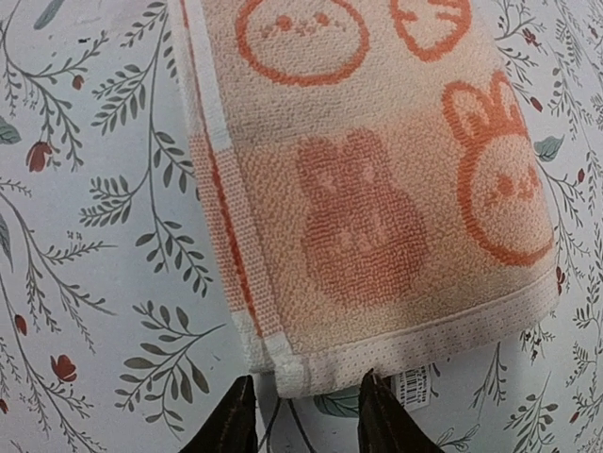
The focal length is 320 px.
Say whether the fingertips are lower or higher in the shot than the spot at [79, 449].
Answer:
In the shot, the fingertips appear higher than the spot at [79, 449].
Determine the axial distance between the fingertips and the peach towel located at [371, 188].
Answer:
Roughly 32 mm ahead of the tips.
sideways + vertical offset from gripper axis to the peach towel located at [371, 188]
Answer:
Slide 20 mm to the right and 55 mm up.
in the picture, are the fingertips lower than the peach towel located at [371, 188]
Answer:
Yes.
